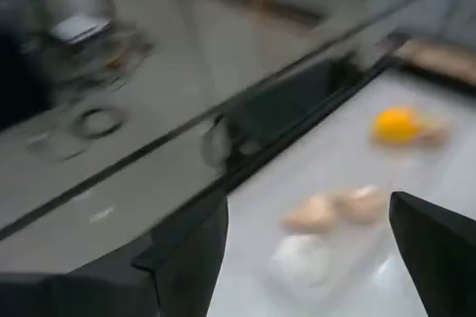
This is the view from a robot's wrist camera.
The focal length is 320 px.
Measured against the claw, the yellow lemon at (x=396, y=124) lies right.
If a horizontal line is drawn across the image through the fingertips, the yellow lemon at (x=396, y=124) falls above it.
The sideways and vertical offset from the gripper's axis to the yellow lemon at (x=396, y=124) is 16.3 centimeters to the right and 6.1 centimeters down.
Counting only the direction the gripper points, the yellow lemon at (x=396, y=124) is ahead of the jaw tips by 36.7 centimeters.
